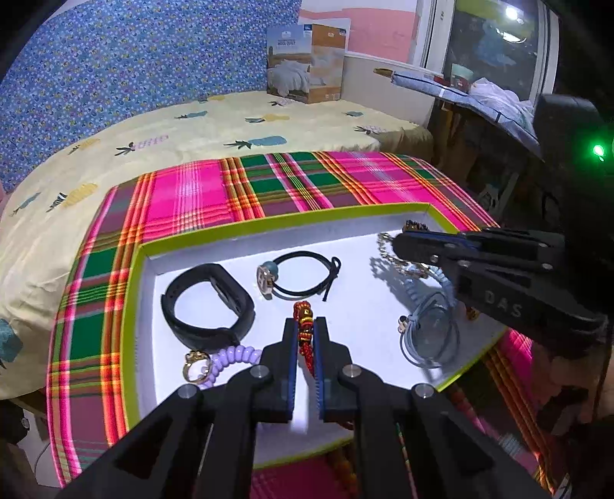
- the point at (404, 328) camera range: 14.9 cm
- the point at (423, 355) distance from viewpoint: 14.0 cm
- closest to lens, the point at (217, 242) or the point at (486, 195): the point at (217, 242)
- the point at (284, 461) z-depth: 7.1 cm
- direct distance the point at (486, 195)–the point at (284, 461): 144.9 cm
